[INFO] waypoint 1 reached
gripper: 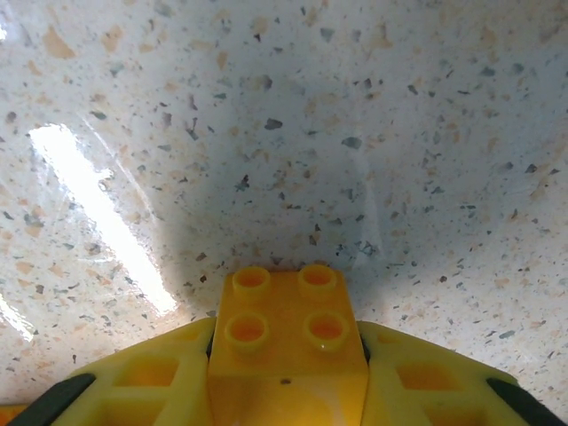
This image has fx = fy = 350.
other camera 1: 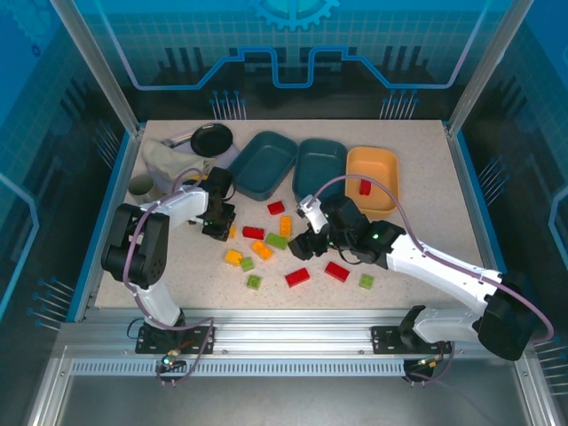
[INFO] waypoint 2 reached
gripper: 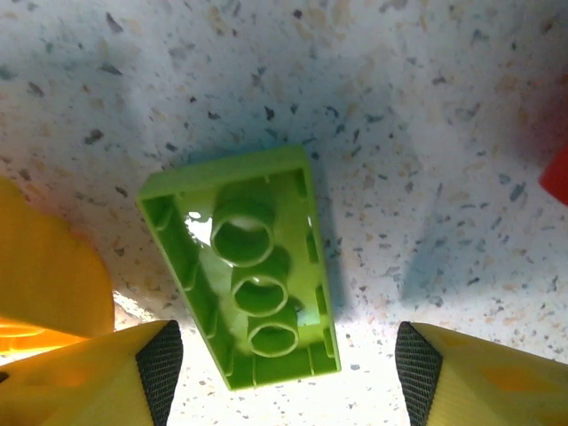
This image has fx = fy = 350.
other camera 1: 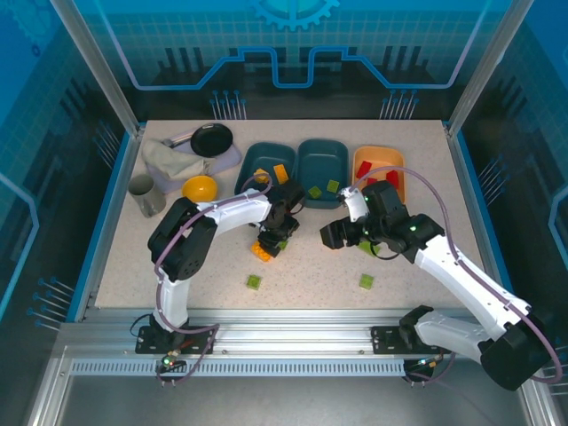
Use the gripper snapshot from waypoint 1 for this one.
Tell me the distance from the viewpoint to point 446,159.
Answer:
Around 84 mm.
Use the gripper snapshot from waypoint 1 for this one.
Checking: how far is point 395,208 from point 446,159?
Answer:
Around 17 mm.
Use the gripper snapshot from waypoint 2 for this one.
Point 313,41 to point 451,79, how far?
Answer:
Around 29 mm.
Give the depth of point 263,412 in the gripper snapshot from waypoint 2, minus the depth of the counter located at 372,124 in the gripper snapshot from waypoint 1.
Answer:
50 mm.
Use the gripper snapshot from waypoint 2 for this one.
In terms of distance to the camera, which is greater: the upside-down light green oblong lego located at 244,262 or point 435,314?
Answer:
Point 435,314.
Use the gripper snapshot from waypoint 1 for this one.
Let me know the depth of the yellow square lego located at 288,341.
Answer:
Around 72 mm.
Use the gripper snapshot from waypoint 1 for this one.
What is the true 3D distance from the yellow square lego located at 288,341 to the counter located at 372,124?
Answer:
Around 51 mm.
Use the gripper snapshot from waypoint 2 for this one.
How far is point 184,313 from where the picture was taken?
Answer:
Around 97 mm.
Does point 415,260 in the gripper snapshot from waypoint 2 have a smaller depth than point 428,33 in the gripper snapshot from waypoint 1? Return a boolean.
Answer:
False
